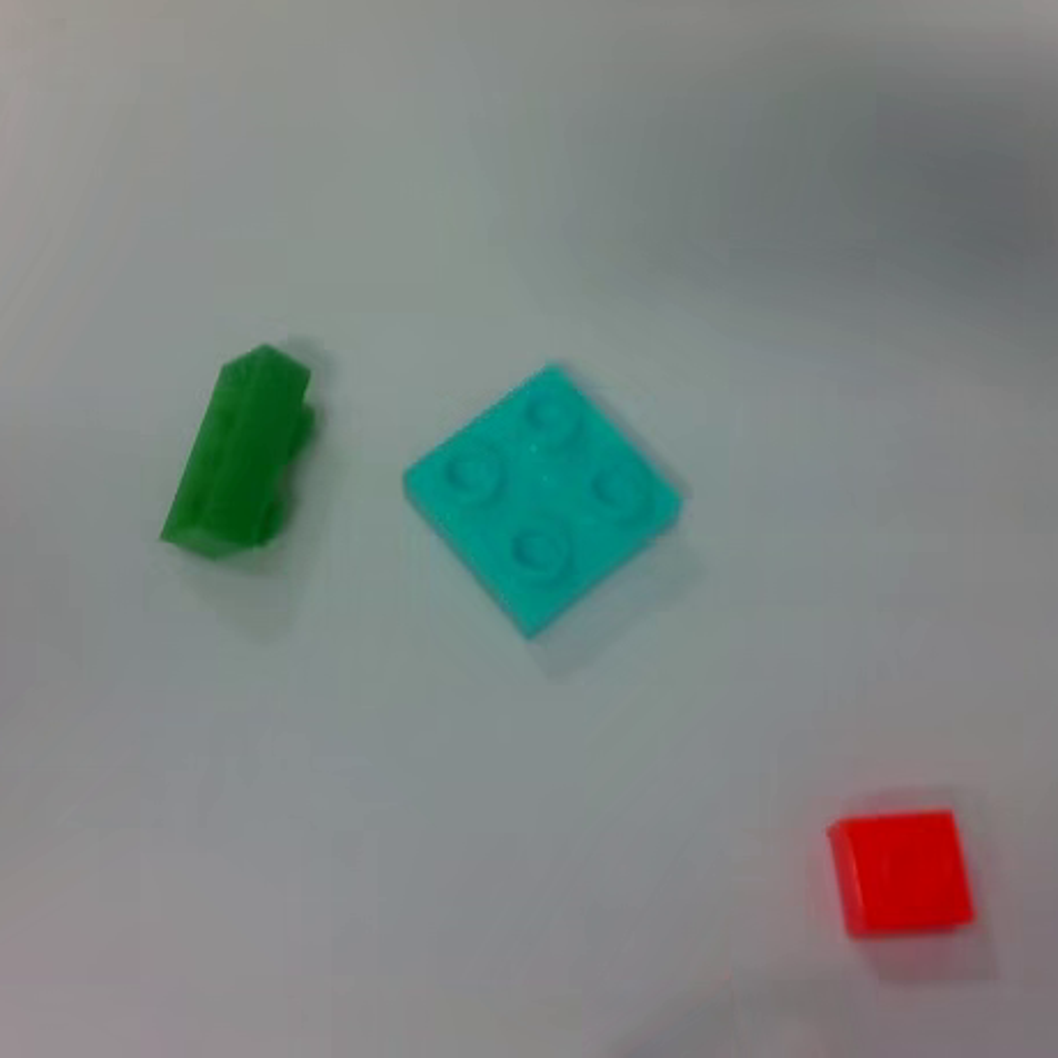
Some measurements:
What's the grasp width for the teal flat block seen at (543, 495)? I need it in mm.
34

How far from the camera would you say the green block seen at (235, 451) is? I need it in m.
0.214

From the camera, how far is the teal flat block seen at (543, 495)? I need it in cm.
21.6

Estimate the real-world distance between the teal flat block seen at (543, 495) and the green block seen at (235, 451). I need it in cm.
4.8

